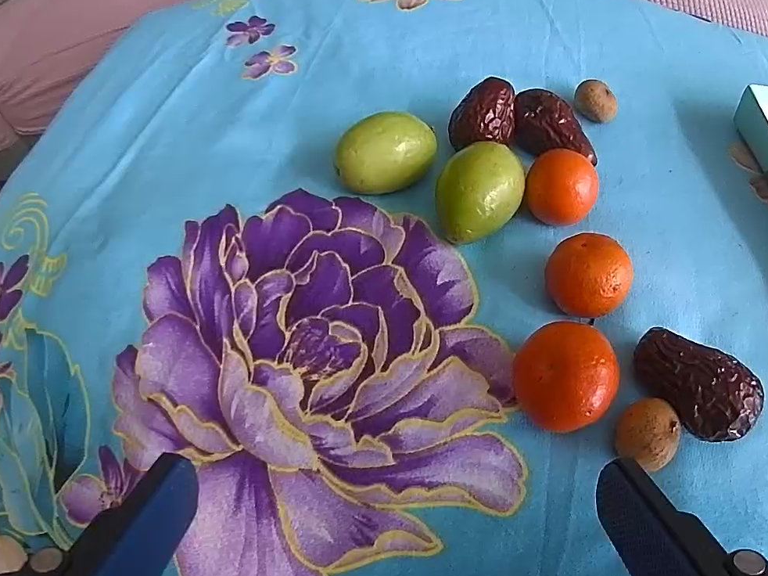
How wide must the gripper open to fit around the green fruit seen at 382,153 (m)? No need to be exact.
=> 0.05
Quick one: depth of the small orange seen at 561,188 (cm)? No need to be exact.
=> 19
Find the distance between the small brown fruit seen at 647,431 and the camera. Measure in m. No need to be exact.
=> 0.15
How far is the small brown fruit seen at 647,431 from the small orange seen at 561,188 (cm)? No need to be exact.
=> 11
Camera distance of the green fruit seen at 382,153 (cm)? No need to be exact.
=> 21
